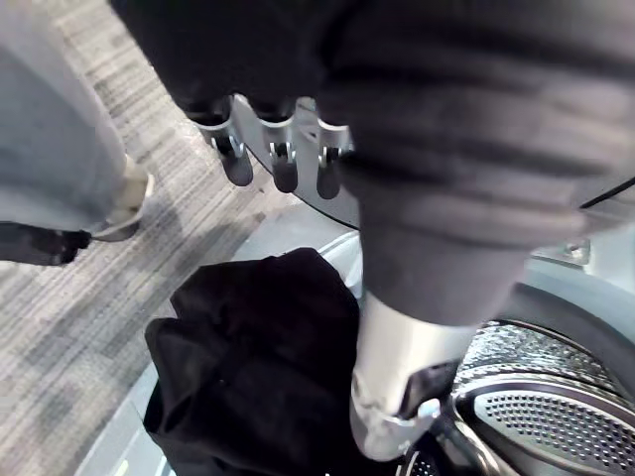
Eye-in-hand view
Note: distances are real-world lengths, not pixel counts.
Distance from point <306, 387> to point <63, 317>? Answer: 37.0 centimetres.
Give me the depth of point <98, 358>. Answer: 42.0 centimetres.
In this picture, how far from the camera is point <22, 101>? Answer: 10.9 centimetres.
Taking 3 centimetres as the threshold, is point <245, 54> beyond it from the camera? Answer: Yes.
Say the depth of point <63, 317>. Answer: 39.9 centimetres.
